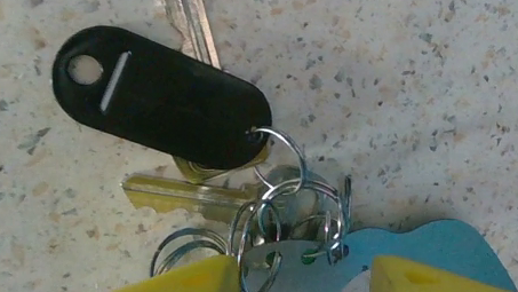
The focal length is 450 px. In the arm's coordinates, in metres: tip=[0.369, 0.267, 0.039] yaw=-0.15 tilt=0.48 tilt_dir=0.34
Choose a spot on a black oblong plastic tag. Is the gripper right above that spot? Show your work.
Black oblong plastic tag: at (160, 100)
Going straight down, the gripper lands at: (262, 224)
Error right in the image ≈ -0.023 m
Error up in the image ≈ 0.036 m
Image right, in the arm's axes = (cos(yaw), sin(yaw)) = (cos(-0.15), sin(-0.15)) = (0.989, -0.149)
Image up, in the arm's axes = (-sin(yaw), cos(yaw)) = (0.149, 0.989)
Move = error right * image right + error up * image up = -0.023 * (0.989, -0.149) + 0.036 * (0.149, 0.989) = (-0.017, 0.039) m
Target = tip + move = (0.369, 0.267) + (-0.017, 0.039) = (0.352, 0.306) m
Length of the move = sqrt((-0.017)^2 + 0.039^2) = 0.043 m
Lined up (within 0.02 m)? 0.043 >= 0.02, so no
